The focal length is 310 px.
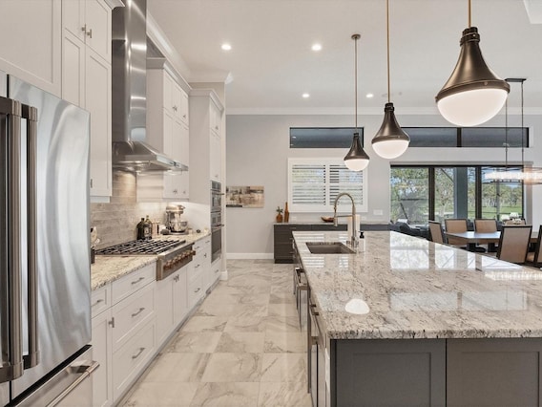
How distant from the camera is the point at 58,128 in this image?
125 centimetres

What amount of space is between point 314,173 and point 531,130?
16.6ft

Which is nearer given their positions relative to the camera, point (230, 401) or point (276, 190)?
point (230, 401)

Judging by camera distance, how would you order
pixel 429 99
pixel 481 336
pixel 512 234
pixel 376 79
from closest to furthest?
pixel 481 336, pixel 512 234, pixel 376 79, pixel 429 99

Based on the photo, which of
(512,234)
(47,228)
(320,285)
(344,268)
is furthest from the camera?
(512,234)

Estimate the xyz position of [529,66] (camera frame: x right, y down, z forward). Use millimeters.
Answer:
(4026, -2133, 4694)

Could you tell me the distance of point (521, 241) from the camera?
4085 millimetres

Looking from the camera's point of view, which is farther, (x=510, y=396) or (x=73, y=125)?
(x=73, y=125)

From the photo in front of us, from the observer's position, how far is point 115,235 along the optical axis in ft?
9.94

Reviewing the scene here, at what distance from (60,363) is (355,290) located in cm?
126

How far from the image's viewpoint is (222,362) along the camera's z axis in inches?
99.3

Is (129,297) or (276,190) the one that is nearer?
(129,297)

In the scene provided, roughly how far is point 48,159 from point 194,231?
10.2 feet

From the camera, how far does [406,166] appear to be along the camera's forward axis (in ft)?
23.5

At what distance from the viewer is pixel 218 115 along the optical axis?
4947 millimetres

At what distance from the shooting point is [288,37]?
3.94 m

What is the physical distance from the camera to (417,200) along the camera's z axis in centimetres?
712

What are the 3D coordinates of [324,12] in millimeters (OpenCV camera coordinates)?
(602, -2112, 3414)

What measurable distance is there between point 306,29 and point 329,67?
1.18 metres

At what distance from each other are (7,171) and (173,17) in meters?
3.26

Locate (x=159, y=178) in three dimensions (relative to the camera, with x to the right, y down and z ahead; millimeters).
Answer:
(-1218, -278, 3443)

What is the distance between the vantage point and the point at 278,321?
3337mm

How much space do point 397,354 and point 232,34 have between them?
13.2 ft
